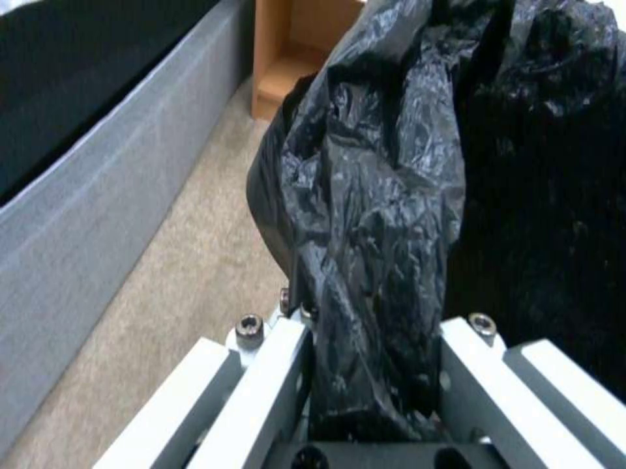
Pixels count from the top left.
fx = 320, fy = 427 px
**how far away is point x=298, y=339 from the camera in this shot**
roughly 96 millimeters

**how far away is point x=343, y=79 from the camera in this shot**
roughly 116 millimeters

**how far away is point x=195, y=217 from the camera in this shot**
roughly 638 millimeters

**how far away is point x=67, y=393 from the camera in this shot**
roughly 428 millimeters

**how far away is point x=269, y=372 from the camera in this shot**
roughly 84 millimeters

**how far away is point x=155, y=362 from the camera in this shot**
roughly 472 millimeters

